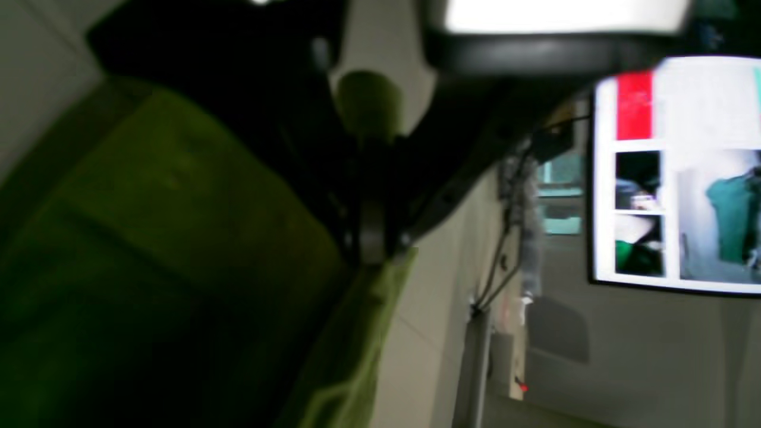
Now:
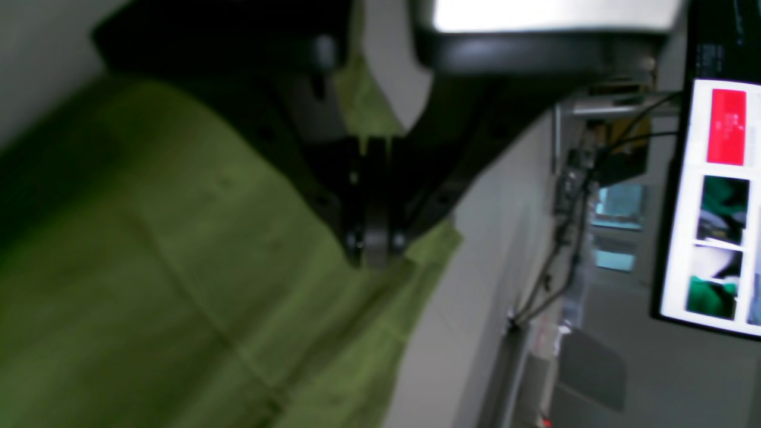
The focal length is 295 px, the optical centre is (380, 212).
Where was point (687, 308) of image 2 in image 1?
[617, 270]
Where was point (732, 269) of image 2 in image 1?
[655, 231]
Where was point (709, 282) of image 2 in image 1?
[634, 245]
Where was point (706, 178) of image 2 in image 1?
[618, 155]
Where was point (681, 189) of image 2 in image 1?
[596, 168]
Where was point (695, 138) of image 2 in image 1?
[603, 121]
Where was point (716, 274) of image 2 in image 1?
[641, 237]
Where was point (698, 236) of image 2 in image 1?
[617, 207]
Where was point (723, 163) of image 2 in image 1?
[632, 139]
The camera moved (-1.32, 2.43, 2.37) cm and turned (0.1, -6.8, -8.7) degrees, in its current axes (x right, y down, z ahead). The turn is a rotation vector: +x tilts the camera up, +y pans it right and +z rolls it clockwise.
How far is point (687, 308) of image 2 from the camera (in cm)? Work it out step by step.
In image 1: (617, 270)
Lens distortion: too large to triangulate
Depth ~ 54.9 cm
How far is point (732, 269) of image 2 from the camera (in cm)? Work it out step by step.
In image 1: (655, 231)
Lens distortion: too large to triangulate
Depth ~ 51.6 cm
